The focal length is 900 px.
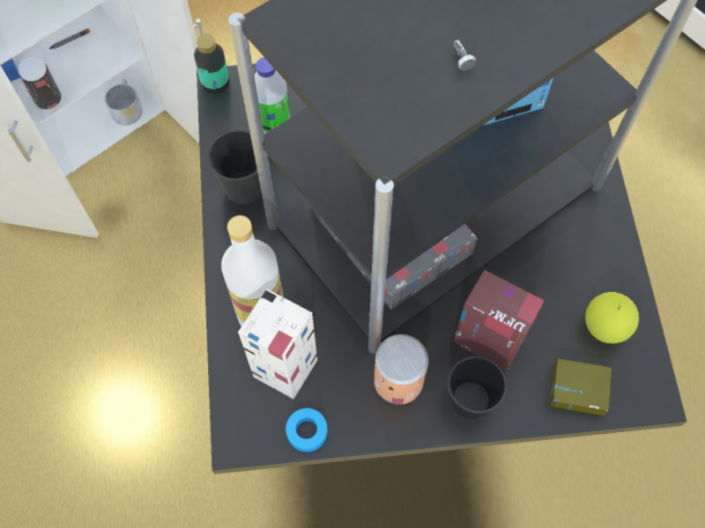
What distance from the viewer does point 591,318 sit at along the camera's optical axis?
1.35 m

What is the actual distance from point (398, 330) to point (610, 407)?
0.34 meters

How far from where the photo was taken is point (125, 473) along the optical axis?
86.63 inches

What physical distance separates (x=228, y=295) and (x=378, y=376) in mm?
293

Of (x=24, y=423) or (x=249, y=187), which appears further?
(x=24, y=423)

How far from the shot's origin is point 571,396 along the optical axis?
132.0cm

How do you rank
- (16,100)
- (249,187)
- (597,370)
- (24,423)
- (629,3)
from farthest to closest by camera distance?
(24,423)
(16,100)
(249,187)
(597,370)
(629,3)

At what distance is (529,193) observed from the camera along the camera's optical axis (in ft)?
4.84

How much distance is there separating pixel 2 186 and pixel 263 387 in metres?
1.24

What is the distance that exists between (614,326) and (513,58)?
51.5 centimetres

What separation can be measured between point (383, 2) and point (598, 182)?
608 mm

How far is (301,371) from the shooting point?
1.31 m

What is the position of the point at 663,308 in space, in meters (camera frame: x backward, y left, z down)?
(-2.378, -0.822, 0.118)

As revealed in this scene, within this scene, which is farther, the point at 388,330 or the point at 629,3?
the point at 388,330

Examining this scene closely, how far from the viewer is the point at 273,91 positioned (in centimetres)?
142.9

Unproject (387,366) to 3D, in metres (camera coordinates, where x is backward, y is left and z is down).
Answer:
(-1.255, -0.049, 0.143)

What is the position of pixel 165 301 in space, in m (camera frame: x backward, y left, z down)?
(-2.387, 0.498, 0.100)

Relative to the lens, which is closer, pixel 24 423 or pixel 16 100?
pixel 16 100

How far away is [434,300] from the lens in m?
1.40

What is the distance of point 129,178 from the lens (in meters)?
2.54

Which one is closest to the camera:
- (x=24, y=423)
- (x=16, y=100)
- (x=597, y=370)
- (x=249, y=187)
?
(x=597, y=370)

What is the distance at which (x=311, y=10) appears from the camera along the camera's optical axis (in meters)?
1.01

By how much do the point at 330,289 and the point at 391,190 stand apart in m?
0.51
